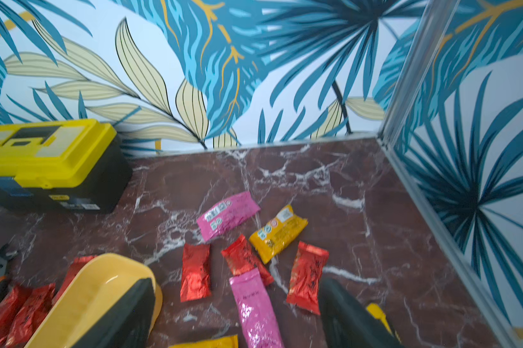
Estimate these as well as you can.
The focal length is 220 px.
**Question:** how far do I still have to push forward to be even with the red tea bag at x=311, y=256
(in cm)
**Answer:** That'd be 17.9 cm.

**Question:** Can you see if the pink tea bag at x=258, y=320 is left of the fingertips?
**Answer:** no

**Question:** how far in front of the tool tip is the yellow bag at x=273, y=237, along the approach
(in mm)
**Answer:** Estimated 208 mm.

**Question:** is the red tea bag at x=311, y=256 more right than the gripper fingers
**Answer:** yes

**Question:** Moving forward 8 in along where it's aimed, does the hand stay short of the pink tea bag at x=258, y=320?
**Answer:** no

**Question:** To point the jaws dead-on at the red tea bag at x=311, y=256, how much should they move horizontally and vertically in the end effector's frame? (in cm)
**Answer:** Aligning the claw with the red tea bag at x=311, y=256 in the tool frame takes 11.8 cm to the right and 17.8 cm down.

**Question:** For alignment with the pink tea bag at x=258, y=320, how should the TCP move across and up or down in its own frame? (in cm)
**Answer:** Go 3.2 cm to the right and 22.6 cm down.

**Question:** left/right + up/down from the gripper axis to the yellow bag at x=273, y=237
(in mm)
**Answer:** The in-plane displacement from the gripper axis to the yellow bag at x=273, y=237 amounts to 62 mm to the right and 171 mm down.

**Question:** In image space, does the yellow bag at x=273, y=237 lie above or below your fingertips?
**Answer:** In the photo, the yellow bag at x=273, y=237 is above the fingertips.

